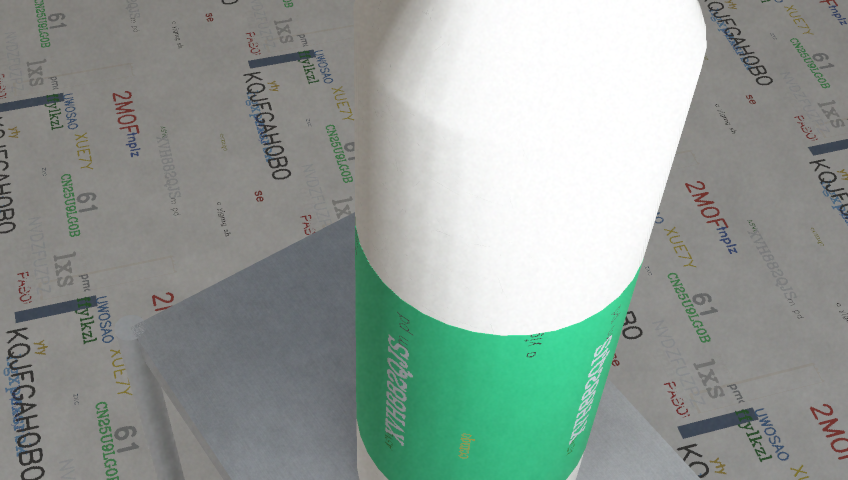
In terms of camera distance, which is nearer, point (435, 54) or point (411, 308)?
point (435, 54)

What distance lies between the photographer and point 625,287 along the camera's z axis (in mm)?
346

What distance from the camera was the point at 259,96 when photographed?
4.462ft

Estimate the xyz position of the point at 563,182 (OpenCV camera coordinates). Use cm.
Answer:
(3.3, -1.4, 28.4)

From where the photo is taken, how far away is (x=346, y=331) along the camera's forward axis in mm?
519

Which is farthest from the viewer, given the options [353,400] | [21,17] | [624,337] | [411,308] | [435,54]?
[21,17]

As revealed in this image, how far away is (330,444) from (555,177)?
0.235m

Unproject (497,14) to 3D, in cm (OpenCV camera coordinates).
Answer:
(1.6, -4.9, 26.3)

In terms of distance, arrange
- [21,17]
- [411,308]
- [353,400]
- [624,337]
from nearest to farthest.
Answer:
1. [411,308]
2. [353,400]
3. [624,337]
4. [21,17]

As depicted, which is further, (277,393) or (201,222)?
(201,222)

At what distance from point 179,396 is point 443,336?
191 mm

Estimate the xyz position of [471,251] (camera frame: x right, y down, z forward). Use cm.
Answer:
(1.2, 0.3, 30.8)

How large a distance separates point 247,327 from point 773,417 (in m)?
0.745

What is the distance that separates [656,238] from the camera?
4.125ft

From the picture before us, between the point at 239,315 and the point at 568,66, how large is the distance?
287 millimetres

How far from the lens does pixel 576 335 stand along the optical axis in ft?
1.128

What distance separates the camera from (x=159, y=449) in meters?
0.588

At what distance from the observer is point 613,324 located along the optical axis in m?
0.359

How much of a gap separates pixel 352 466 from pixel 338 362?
0.049 metres

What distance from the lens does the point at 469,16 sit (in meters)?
0.266

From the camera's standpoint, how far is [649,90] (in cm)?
27.7

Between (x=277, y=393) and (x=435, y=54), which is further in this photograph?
(x=277, y=393)

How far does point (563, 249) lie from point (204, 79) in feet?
3.673
